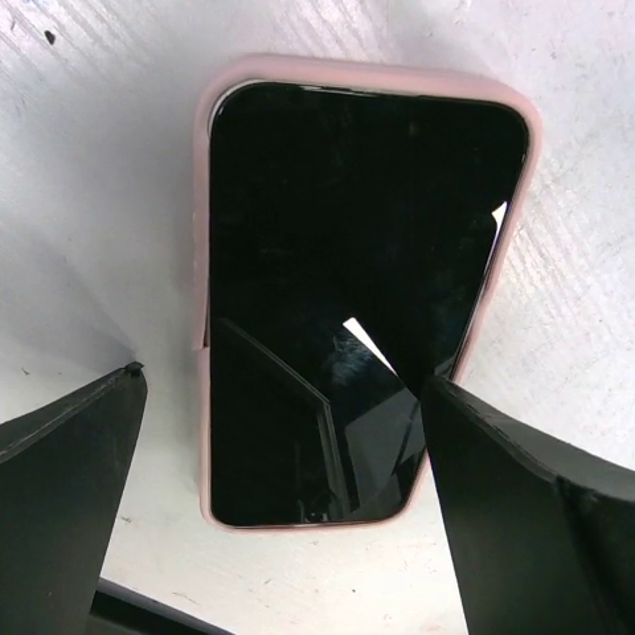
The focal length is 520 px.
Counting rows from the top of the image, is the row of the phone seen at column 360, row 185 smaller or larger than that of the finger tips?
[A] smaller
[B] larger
[A] smaller
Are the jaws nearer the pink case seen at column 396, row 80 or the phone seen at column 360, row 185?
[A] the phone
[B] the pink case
[A] the phone
